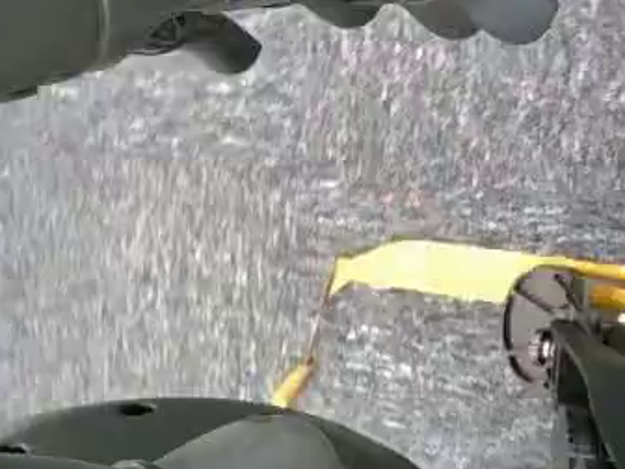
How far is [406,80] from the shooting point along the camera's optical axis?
0.66 metres

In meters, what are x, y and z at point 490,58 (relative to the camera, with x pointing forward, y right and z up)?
(0.613, 0.139, 0.137)

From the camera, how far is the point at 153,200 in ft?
2.80

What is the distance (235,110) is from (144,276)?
21.8 centimetres

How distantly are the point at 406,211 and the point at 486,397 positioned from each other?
16.7 cm

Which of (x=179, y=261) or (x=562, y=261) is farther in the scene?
(x=179, y=261)

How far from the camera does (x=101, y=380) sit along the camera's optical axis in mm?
931

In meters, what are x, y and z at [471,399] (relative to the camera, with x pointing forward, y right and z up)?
(0.650, 0.131, -0.135)

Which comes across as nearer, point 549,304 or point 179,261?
point 549,304

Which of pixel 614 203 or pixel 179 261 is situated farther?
pixel 179 261

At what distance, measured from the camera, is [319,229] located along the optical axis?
728 millimetres

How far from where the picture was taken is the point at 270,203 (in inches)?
29.84

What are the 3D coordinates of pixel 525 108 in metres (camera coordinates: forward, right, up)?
(0.599, 0.163, 0.096)

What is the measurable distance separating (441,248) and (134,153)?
376mm

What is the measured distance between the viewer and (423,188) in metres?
0.66

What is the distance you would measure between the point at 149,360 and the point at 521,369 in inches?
17.12

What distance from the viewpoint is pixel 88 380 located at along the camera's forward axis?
0.95 meters

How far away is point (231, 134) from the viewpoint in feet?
2.56

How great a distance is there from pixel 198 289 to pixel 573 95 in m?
0.43

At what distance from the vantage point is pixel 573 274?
1.900ft

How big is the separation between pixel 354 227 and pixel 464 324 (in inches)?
5.12
